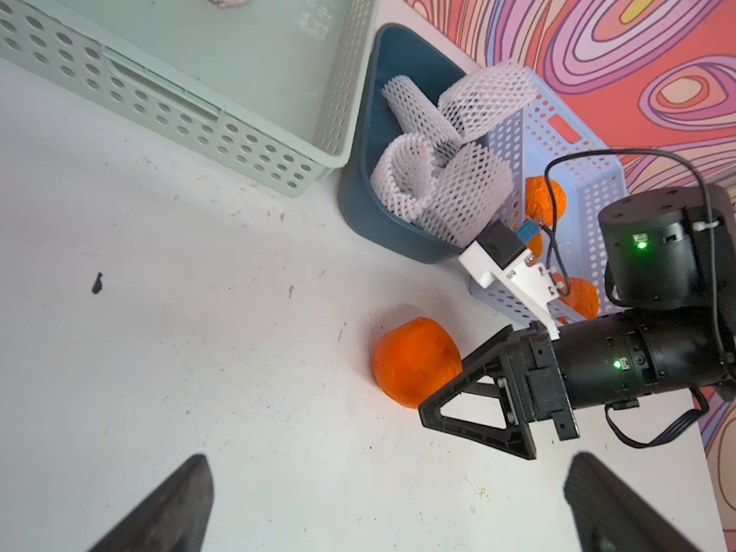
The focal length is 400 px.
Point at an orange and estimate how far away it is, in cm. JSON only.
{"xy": [416, 361], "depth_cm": 31.6}
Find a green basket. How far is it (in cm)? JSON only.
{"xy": [244, 81], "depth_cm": 36.9}
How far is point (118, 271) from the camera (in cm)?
26.3
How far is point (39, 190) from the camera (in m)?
0.252
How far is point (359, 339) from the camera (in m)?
0.353
